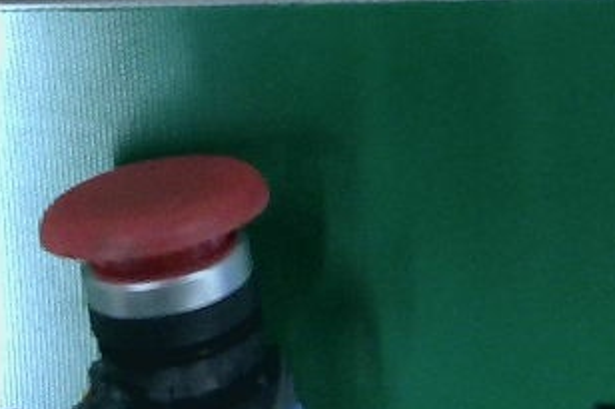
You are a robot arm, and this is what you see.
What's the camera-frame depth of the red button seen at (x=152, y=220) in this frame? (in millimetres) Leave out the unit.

150

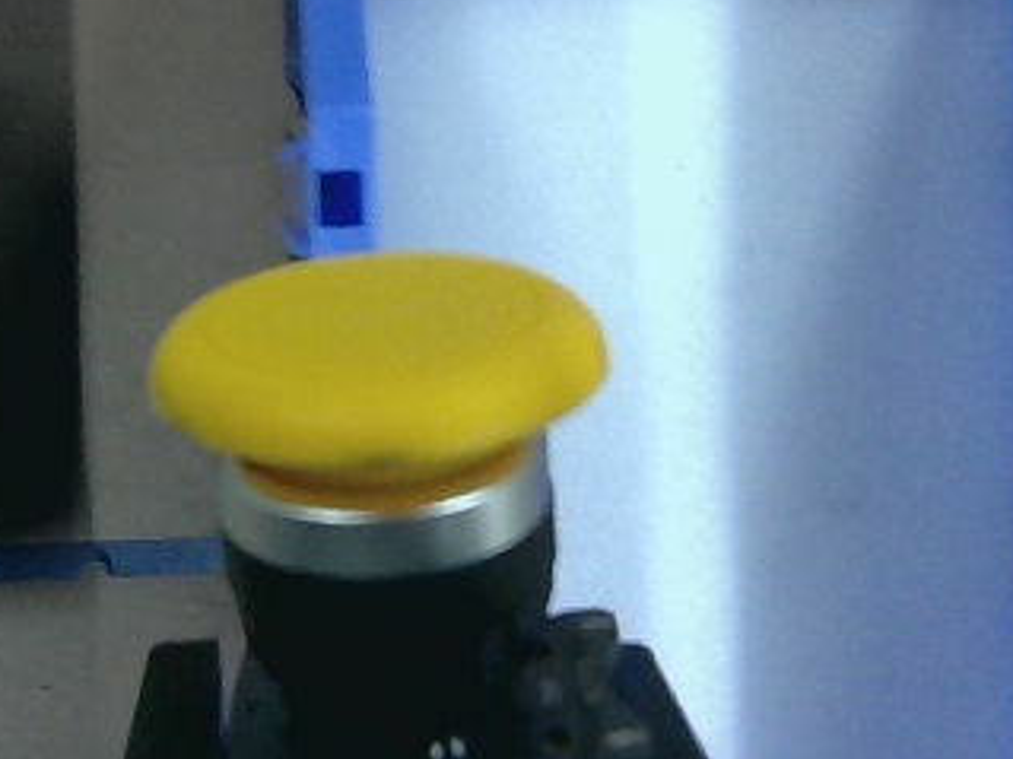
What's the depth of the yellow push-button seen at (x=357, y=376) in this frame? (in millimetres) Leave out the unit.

127

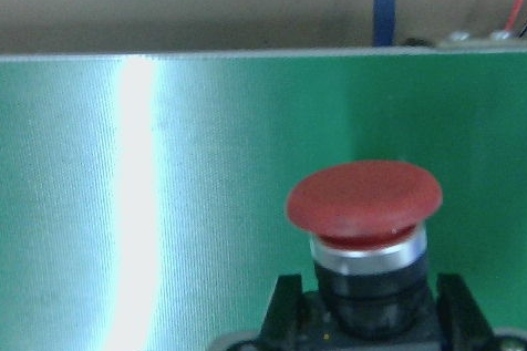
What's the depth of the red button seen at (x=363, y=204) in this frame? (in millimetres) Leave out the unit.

133

